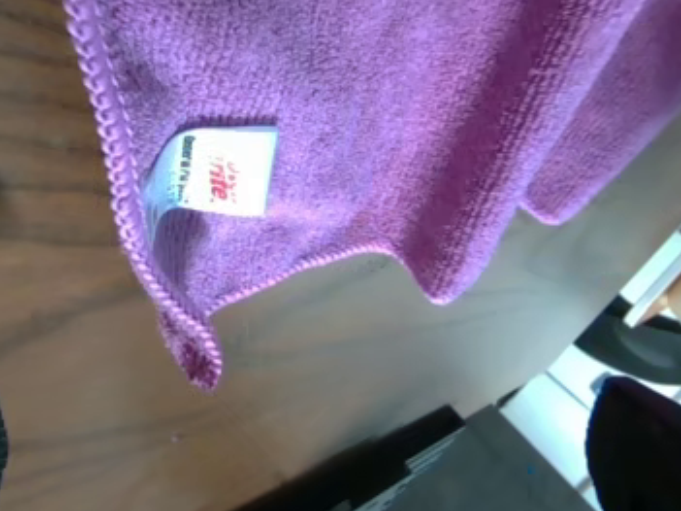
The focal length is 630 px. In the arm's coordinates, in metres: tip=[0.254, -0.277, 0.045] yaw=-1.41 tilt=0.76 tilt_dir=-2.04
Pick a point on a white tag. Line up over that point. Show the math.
White tag: at (208, 177)
Where the gripper would land: (158, 255)
Error right in the picture ≈ 0.019 m
Error up in the picture ≈ -0.003 m
Picture right, in the arm's axes = (cos(yaw), sin(yaw)) = (cos(-1.41), sin(-1.41)) = (0.160, -0.987)
Picture up, in the arm's axes = (-sin(yaw), cos(yaw)) = (0.987, 0.160)
Move = error right · picture right + error up · picture up = 0.019 · (0.160, -0.987) + (-0.003) · (0.987, 0.160) = (0.000, -0.019) m
Target = tip + move = (0.254, -0.277) + (0.000, -0.019) = (0.254, -0.296) m
Length of the move = √(0.000² + (-0.019)²) = 0.019 m
Lined up before moving (within 0.02 m)? 0.019 < 0.02, so yes
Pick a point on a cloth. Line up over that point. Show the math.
Cloth: at (454, 2)
Where the gripper would land: (158, 255)
Error right in the picture ≈ 0.089 m
Error up in the picture ≈ 0.010 m
Picture right, in the arm's axes = (cos(yaw), sin(yaw)) = (cos(-1.41), sin(-1.41)) = (0.160, -0.987)
Picture up, in the arm's axes = (-sin(yaw), cos(yaw)) = (0.987, 0.160)
Move = error right · picture right + error up · picture up = 0.089 · (0.160, -0.987) + 0.010 · (0.987, 0.160) = (0.024, -0.086) m
Target = tip + move = (0.254, -0.277) + (0.024, -0.086) = (0.278, -0.363) m
Length of the move = √(0.024² + (-0.086)²) = 0.089 m
Lined up before moving (within 0.02 m)? 0.089 ≥ 0.02, so no
